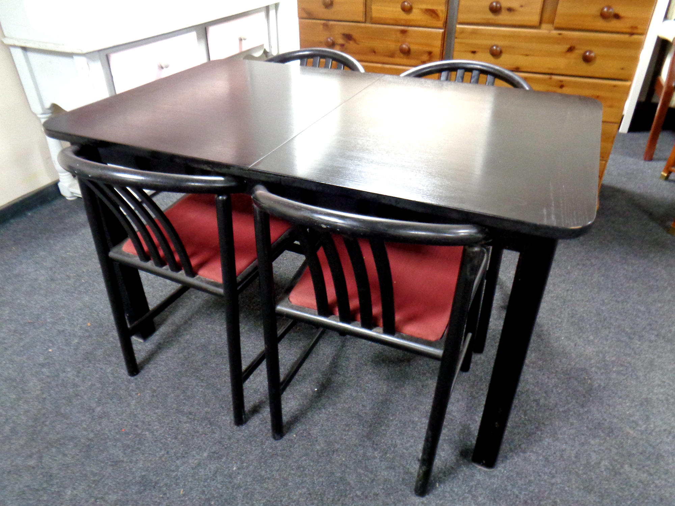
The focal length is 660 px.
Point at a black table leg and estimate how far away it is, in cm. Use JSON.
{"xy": [512, 346], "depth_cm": 151.9}
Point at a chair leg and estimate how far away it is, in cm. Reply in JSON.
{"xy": [447, 365], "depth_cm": 147.3}
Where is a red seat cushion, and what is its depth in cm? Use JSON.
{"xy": [409, 280], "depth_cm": 160.6}
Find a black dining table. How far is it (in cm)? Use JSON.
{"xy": [380, 160], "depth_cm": 153.9}
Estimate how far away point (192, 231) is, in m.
1.815
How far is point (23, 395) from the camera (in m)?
1.960
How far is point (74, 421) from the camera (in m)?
1.879
